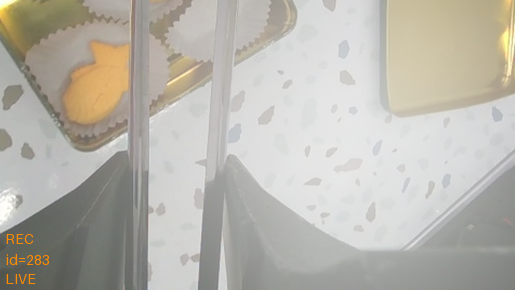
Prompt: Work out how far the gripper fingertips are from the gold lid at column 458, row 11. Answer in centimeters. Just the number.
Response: 36.8

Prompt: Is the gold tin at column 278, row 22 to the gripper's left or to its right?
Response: right

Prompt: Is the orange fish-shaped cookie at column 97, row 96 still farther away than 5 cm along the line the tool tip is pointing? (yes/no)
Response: Yes.

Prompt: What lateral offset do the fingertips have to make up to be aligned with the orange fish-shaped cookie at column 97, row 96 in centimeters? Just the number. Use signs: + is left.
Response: 5.8

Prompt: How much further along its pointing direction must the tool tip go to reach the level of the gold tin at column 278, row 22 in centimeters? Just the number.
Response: 15.1

